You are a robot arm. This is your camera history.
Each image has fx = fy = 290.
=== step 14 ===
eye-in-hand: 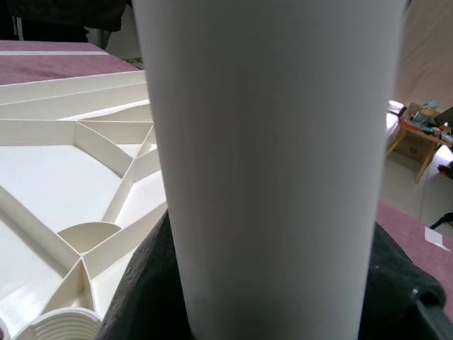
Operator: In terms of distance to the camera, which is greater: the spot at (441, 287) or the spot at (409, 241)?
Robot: Between the spot at (441, 287) and the spot at (409, 241), the more distant from the lens is the spot at (409, 241).
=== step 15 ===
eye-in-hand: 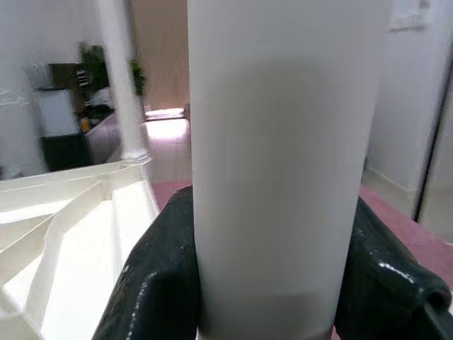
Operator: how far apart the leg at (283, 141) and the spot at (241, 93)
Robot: The 3D distance between the leg at (283, 141) and the spot at (241, 93) comes to 1.1 cm.
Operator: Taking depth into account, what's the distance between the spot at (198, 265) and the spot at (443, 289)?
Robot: The spot at (198, 265) and the spot at (443, 289) sit about 4.8 cm from each other.
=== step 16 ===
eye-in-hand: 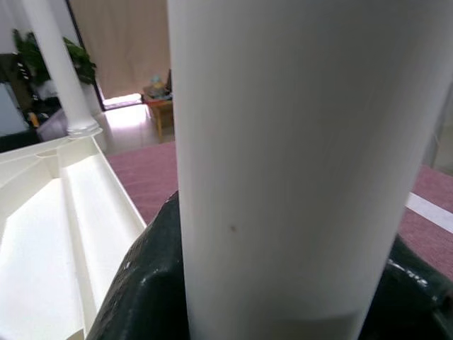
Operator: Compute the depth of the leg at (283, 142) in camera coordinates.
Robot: The estimated depth of the leg at (283, 142) from the camera is 5.0 cm.
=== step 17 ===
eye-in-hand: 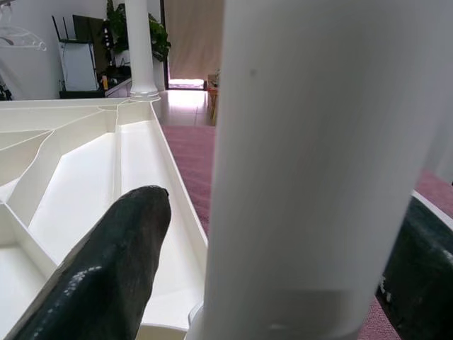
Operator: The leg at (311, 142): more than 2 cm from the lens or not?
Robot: yes
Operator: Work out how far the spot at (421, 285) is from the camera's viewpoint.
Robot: The camera depth at the spot at (421, 285) is 6.3 cm.
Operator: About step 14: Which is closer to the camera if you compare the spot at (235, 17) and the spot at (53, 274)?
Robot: The spot at (235, 17) and the spot at (53, 274) differ in depth, and the closer of them is the spot at (235, 17).
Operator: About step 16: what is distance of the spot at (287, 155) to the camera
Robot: The spot at (287, 155) has a depth from the camera of 5.1 cm.
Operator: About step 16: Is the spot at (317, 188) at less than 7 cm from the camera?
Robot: yes
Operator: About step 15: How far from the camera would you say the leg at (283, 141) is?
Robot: Measured from the camera, the leg at (283, 141) is 5.1 cm away.
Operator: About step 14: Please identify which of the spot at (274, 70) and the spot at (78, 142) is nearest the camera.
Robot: The nearer to the camera, of the spot at (274, 70) and the spot at (78, 142), is the spot at (274, 70).
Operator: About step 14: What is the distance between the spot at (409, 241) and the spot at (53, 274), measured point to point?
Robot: The vector from the spot at (409, 241) to the spot at (53, 274) has a length of 40.6 cm.
